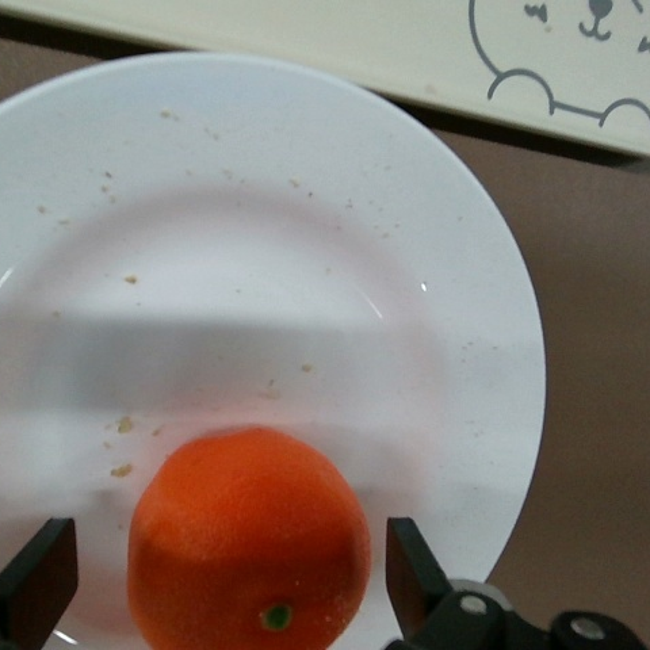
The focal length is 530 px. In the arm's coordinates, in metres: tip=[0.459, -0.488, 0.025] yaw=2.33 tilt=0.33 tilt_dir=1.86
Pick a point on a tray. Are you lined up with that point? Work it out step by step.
Tray: at (596, 73)
Going straight down, the gripper lands at: (232, 529)
Gap right in the image ≈ 0.160 m
Gap up in the image ≈ 0.147 m
Image right, in the arm's axes = (cos(yaw), sin(yaw)) = (cos(2.33), sin(2.33)) = (-0.688, 0.725)
Image up, in the arm's axes = (-sin(yaw), cos(yaw)) = (-0.725, -0.688)
Move = gap right × image right + gap up × image up = 0.160 × (-0.688, 0.725) + 0.147 × (-0.725, -0.688) = (-0.217, 0.015) m
Target = tip + move = (0.459, -0.488) + (-0.217, 0.015) = (0.242, -0.473) m
Length of the move = √((-0.217)² + 0.015²) = 0.218 m
Lined up (within 0.02 m)? 0.218 ≥ 0.02, so no
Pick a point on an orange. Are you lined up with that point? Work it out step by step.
Orange: at (251, 535)
Going straight down, the gripper lands at: (232, 529)
Gap right in the image ≈ 0.000 m
Gap up in the image ≈ 0.014 m
Image right, in the arm's axes = (cos(yaw), sin(yaw)) = (cos(2.33), sin(2.33)) = (-0.688, 0.725)
Image up, in the arm's axes = (-sin(yaw), cos(yaw)) = (-0.725, -0.688)
Move = gap right × image right + gap up × image up = 0.000 × (-0.688, 0.725) + 0.014 × (-0.725, -0.688) = (-0.010, -0.010) m
Target = tip + move = (0.459, -0.488) + (-0.010, -0.010) = (0.449, -0.498) m
Length of the move = √((-0.010)² + (-0.010)²) = 0.014 m
Lined up (within 0.02 m)? 0.014 < 0.02, so yes
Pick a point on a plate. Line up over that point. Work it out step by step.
Plate: at (167, 249)
Going straight down, the gripper lands at: (232, 529)
Gap right in the image ≈ -0.012 m
Gap up in the image ≈ 0.086 m
Image right, in the arm's axes = (cos(yaw), sin(yaw)) = (cos(2.33), sin(2.33)) = (-0.688, 0.725)
Image up, in the arm's axes = (-sin(yaw), cos(yaw)) = (-0.725, -0.688)
Move = gap right × image right + gap up × image up = -0.012 × (-0.688, 0.725) + 0.086 × (-0.725, -0.688) = (-0.054, -0.068) m
Target = tip + move = (0.459, -0.488) + (-0.054, -0.068) = (0.405, -0.556) m
Length of the move = √((-0.054)² + (-0.068)²) = 0.087 m
Lined up to begin with (within 0.02 m)? 0.087 ≥ 0.02, so no
